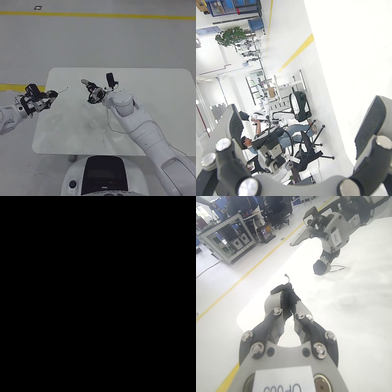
Which is closest to the camera between the spot at (231, 114) and the spot at (369, 165)? the spot at (369, 165)
Guess how far the spot at (207, 59) is from the lens. 6.18 m
How far does the camera sit from the spot at (223, 30)? 4.80 m
i need the depth for the spot at (259, 121) 2.90 m
